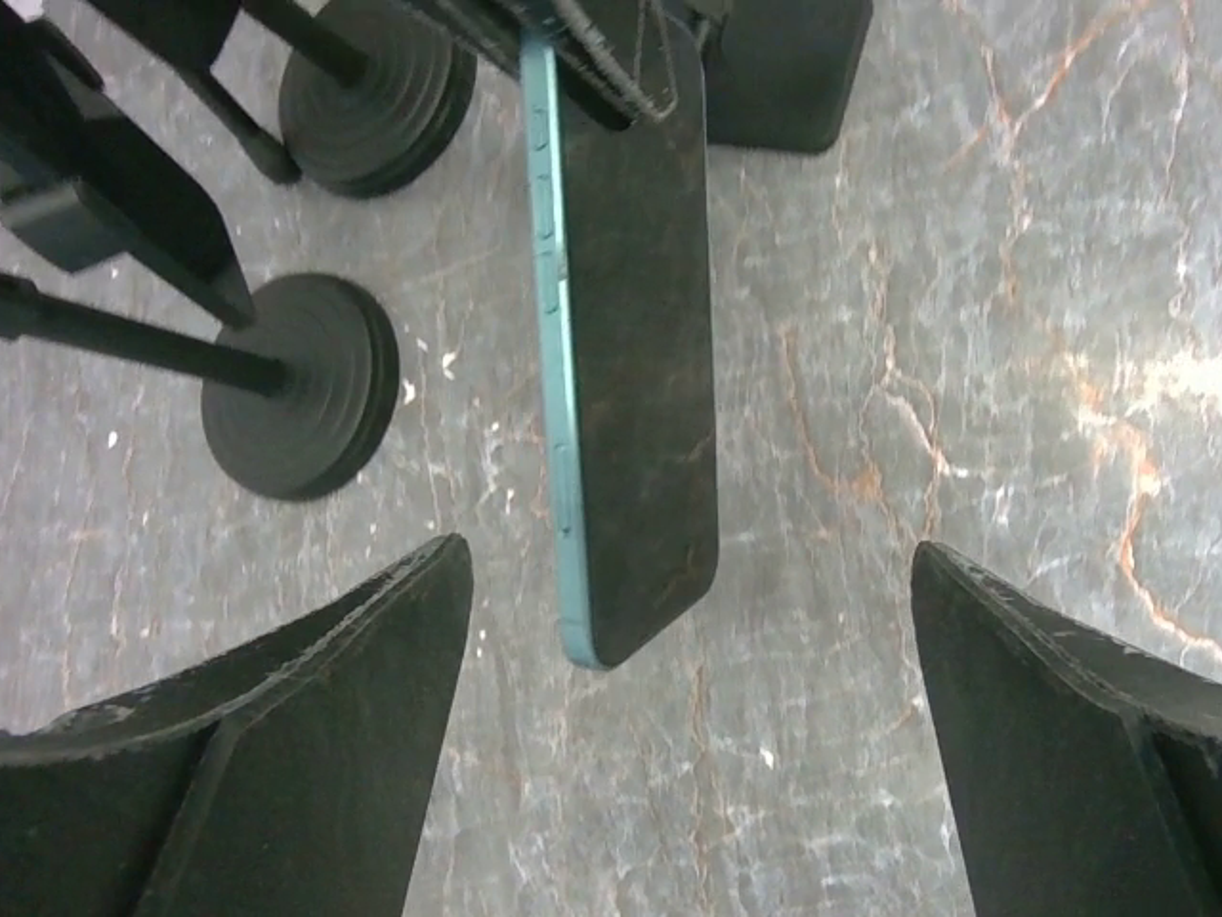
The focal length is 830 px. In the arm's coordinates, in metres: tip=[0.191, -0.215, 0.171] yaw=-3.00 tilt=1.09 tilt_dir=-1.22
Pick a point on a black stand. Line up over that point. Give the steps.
Black stand: pixel (379, 81)
Spot straight below the gripper: (865, 583)
Offset right in the picture: about -0.217 m
Offset up in the picture: about 0.239 m
Picture right, in the arm's axes = (cos(yaw), sin(yaw)) = (cos(-3.00), sin(-3.00)) = (-0.990, -0.141)
Picture up, in the arm's axes = (-sin(yaw), cos(yaw)) = (0.141, -0.990)
Move = offset right * picture right + offset up * picture up = -0.217 * (-0.990, -0.141) + 0.239 * (0.141, -0.990) = (0.249, -0.206) m
New position = tip + move = (0.191, -0.215) + (0.249, -0.206) = (0.440, -0.421) m
Length of the move = sqrt(0.249^2 + (-0.206)^2) = 0.323 m
Already lined up (within 0.02 m)? 0.323 >= 0.02, so no
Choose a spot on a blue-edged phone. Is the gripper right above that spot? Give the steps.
Blue-edged phone: pixel (615, 180)
Spot straight below the gripper: (865, 583)
Offset right in the picture: about -0.021 m
Offset up in the picture: about 0.083 m
Picture right, in the arm's axes = (cos(yaw), sin(yaw)) = (cos(-3.00), sin(-3.00)) = (-0.990, -0.141)
Picture up, in the arm's axes = (-sin(yaw), cos(yaw)) = (0.141, -0.990)
Move = offset right * picture right + offset up * picture up = -0.021 * (-0.990, -0.141) + 0.083 * (0.141, -0.990) = (0.032, -0.079) m
New position = tip + move = (0.191, -0.215) + (0.032, -0.079) = (0.223, -0.294) m
Length of the move = sqrt(0.032^2 + (-0.079)^2) = 0.085 m
Lined up (within 0.02 m)? 0.085 >= 0.02, so no
